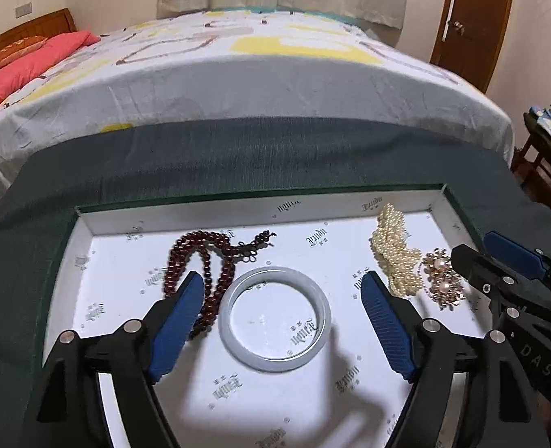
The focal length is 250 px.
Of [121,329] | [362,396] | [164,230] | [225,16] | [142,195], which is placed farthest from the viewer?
[225,16]

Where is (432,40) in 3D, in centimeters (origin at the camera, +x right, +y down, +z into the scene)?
(123.6, -143.5, 128.3)

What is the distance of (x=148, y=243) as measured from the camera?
183 mm

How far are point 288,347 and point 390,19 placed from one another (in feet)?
6.42

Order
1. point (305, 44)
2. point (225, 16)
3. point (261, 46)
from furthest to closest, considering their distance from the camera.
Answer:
point (225, 16) > point (305, 44) > point (261, 46)

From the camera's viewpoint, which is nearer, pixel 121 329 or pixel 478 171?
pixel 121 329

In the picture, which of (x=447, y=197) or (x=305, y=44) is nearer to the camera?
(x=447, y=197)

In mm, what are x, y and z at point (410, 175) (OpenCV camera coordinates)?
(164, -57, 270)

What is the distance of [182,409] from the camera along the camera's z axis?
0.11m

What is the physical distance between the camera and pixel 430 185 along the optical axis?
19.5 centimetres

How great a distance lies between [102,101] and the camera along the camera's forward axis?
0.31 metres

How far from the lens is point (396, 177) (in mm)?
267

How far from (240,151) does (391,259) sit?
0.20m

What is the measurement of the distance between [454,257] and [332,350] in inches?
3.82

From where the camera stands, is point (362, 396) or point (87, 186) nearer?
point (362, 396)

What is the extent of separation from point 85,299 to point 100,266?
0.03m

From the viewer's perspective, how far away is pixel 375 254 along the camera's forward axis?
0.608 feet

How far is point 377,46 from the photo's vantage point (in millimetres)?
510

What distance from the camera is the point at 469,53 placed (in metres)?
1.26

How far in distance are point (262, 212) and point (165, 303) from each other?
0.11 m

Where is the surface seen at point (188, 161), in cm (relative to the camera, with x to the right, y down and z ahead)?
(-9.9, -7.0, 26.7)

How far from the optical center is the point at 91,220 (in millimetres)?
170

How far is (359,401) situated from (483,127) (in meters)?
0.55
